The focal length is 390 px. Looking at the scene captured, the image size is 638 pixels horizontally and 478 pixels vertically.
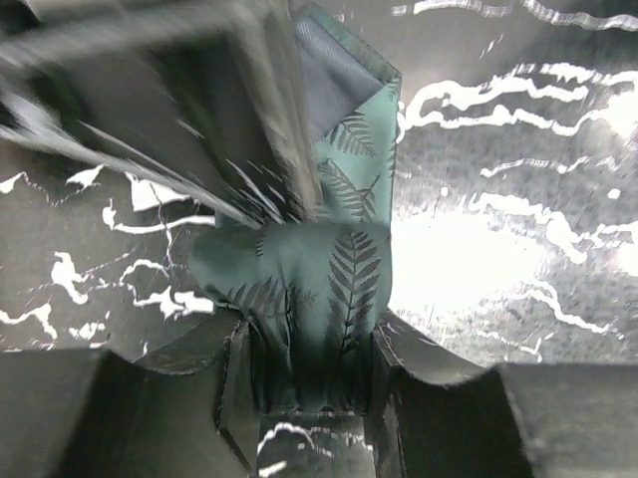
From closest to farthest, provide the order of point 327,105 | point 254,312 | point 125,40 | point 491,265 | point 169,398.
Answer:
point 169,398 → point 125,40 → point 254,312 → point 327,105 → point 491,265

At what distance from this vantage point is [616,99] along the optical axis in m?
0.172

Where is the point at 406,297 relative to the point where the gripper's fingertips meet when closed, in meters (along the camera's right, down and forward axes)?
(0.038, 0.003, 0.013)

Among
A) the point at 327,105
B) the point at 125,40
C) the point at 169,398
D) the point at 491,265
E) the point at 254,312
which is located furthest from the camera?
the point at 491,265

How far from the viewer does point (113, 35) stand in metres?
0.076

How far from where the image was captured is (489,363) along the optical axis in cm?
15.9

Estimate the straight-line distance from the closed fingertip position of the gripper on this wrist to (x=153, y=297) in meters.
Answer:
0.069

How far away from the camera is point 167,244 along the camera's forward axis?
0.536 ft

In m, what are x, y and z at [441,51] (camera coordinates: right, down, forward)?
(0.054, -0.086, 0.174)

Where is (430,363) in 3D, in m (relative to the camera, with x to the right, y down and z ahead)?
(0.021, 0.023, 0.074)

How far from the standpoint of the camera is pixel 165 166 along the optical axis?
11.2 cm

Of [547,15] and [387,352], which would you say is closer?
[387,352]

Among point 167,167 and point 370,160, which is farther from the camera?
point 370,160

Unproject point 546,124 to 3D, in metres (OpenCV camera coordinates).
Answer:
(0.100, -0.052, 0.171)

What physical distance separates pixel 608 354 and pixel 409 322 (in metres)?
0.084

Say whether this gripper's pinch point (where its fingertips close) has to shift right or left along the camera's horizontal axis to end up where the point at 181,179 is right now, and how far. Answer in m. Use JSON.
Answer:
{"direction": "left", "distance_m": 0.039}

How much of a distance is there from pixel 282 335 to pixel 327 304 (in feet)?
0.045

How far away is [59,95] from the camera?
0.094 meters

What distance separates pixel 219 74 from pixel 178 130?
21 mm

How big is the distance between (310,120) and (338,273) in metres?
0.067

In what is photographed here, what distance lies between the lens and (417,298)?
162mm

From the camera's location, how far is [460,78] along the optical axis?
173 millimetres

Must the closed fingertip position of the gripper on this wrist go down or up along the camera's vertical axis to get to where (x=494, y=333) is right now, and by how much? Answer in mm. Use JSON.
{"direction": "down", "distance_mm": 18}

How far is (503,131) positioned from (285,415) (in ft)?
0.499

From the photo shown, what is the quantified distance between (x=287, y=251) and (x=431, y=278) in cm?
8.0

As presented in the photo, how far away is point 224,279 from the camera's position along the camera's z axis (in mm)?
109

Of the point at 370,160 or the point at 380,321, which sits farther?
the point at 370,160
